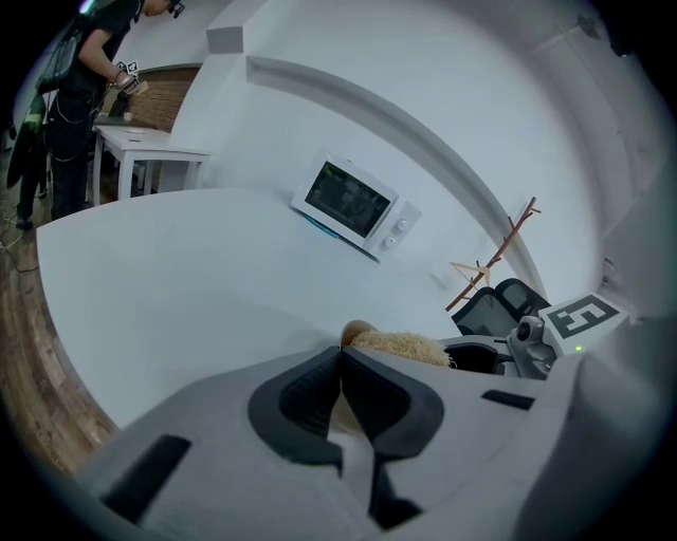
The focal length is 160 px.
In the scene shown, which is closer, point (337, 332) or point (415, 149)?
point (337, 332)

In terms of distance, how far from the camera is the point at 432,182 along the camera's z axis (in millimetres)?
842

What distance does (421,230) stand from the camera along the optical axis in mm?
974

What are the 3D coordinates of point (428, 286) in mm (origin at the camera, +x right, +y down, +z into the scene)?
(518, 99, 842)

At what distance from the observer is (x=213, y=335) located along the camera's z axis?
4.75 inches

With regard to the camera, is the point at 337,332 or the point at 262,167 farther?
the point at 262,167

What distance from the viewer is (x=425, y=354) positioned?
112mm

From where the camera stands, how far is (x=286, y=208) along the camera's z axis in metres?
0.55

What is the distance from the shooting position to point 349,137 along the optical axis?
0.79 metres

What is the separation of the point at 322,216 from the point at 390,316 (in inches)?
16.29

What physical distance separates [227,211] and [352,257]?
1.224ft

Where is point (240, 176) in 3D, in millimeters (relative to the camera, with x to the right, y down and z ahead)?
(-686, -652, 923)

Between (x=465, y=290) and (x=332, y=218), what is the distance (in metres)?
1.02

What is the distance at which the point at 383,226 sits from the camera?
1.778ft

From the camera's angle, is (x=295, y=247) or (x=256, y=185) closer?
(x=295, y=247)

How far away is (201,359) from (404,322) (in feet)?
1.22

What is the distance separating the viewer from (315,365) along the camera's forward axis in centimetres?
8.1

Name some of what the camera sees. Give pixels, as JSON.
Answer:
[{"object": "bowl", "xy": [357, 330]}]
